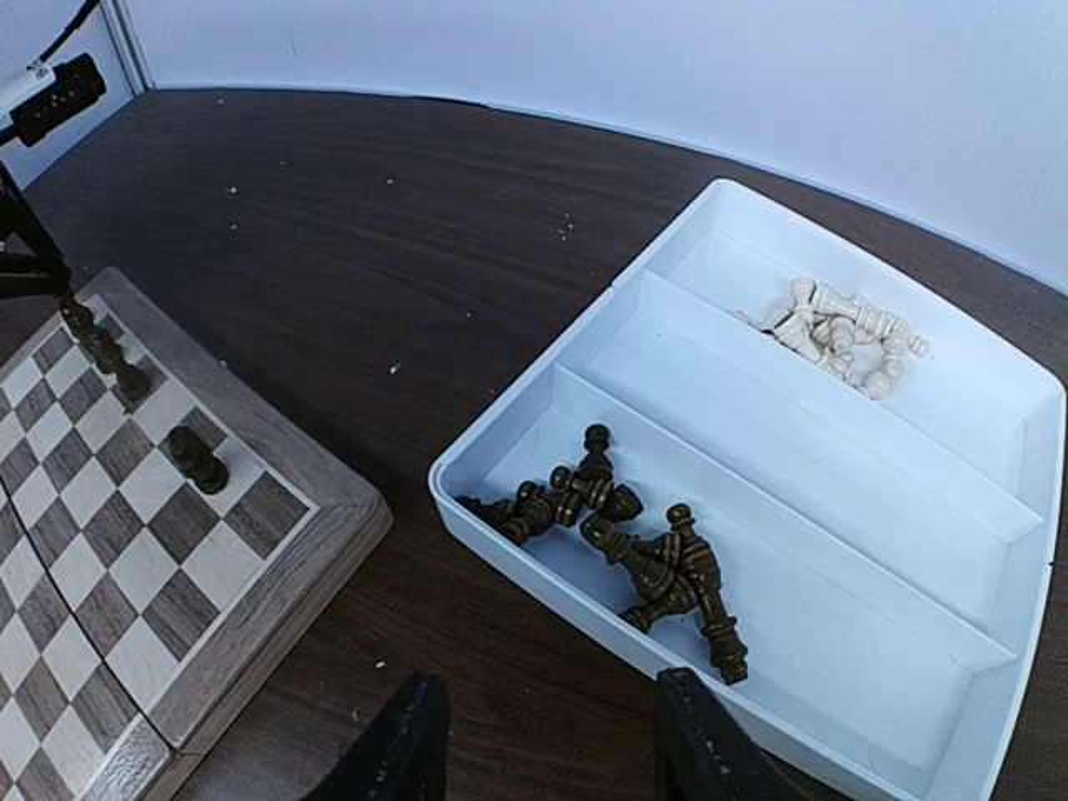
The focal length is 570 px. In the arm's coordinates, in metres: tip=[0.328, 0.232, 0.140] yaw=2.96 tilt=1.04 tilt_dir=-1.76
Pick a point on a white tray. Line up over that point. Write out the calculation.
White tray: pixel (880, 534)
Going straight down, the gripper lands at: (548, 727)
Error right in the picture ≈ 0.165 m
Error up in the picture ≈ 0.075 m
Picture right, in the arm's axes = (cos(yaw), sin(yaw)) = (cos(2.96), sin(2.96)) = (-0.984, 0.181)
Picture up, in the arm's axes = (-sin(yaw), cos(yaw)) = (-0.181, -0.984)
Move = error right * picture right + error up * picture up = 0.165 * (-0.984, 0.181) + 0.075 * (-0.181, -0.984) = (-0.176, -0.044) m
Goal = tip + move = (0.328, 0.232) + (-0.176, -0.044) = (0.152, 0.188) m
Length of the move = sqrt((-0.176)^2 + (-0.044)^2) = 0.181 m
Already lined up (within 0.02 m)? 0.181 >= 0.02, so no
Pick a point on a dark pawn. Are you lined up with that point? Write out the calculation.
Dark pawn: pixel (191, 451)
Going straight down, the gripper lands at: (548, 727)
Error right in the picture ≈ -0.145 m
Error up in the picture ≈ 0.090 m
Picture right, in the arm's axes = (cos(yaw), sin(yaw)) = (cos(2.96), sin(2.96)) = (-0.984, 0.181)
Picture up, in the arm's axes = (-sin(yaw), cos(yaw)) = (-0.181, -0.984)
Move = error right * picture right + error up * picture up = -0.145 * (-0.984, 0.181) + 0.090 * (-0.181, -0.984) = (0.126, -0.115) m
Goal = tip + move = (0.328, 0.232) + (0.126, -0.115) = (0.454, 0.117) m
Length of the move = sqrt(0.126^2 + (-0.115)^2) = 0.171 m
Lined up (within 0.02 m)? 0.171 >= 0.02, so no
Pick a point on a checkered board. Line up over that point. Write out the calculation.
Checkered board: pixel (127, 563)
Going straight down, the gripper lands at: (548, 727)
Error right in the picture ≈ -0.189 m
Error up in the picture ≈ 0.048 m
Picture right, in the arm's axes = (cos(yaw), sin(yaw)) = (cos(2.96), sin(2.96)) = (-0.984, 0.181)
Picture up, in the arm's axes = (-sin(yaw), cos(yaw)) = (-0.181, -0.984)
Move = error right * picture right + error up * picture up = -0.189 * (-0.984, 0.181) + 0.048 * (-0.181, -0.984) = (0.177, -0.081) m
Goal = tip + move = (0.328, 0.232) + (0.177, -0.081) = (0.505, 0.151) m
Length of the move = sqrt(0.177^2 + (-0.081)^2) = 0.195 m
Already lined up (within 0.02 m)? 0.195 >= 0.02, so no
